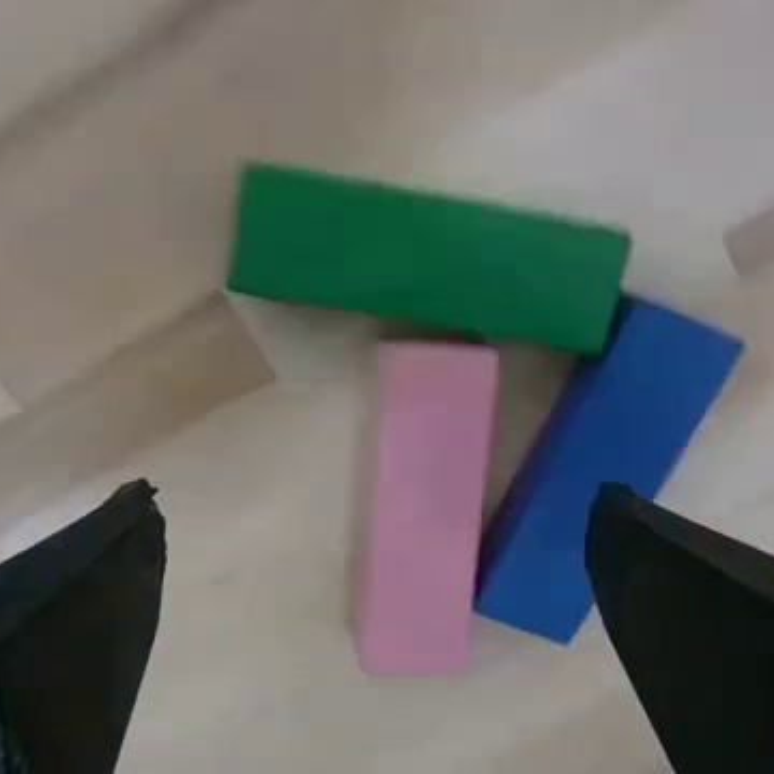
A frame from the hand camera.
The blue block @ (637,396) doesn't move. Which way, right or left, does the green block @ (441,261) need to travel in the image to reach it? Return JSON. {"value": "right"}
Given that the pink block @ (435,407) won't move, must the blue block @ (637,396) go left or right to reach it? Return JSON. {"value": "left"}
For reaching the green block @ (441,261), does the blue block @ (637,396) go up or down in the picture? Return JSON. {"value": "up"}
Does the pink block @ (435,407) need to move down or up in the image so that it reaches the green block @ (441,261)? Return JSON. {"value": "up"}
